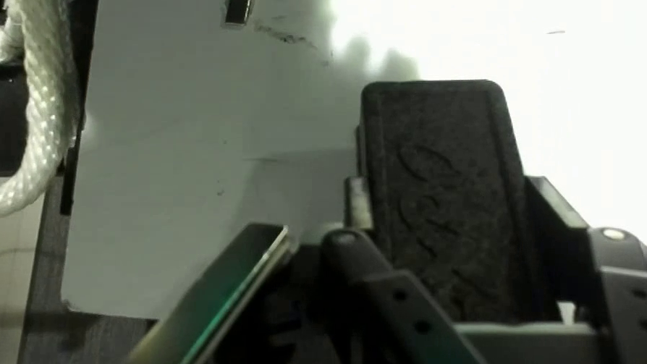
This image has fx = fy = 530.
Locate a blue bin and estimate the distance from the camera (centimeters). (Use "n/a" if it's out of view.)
n/a
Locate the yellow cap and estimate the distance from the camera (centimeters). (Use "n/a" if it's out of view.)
n/a
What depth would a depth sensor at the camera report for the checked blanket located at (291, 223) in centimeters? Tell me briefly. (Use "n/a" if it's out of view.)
n/a
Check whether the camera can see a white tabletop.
yes
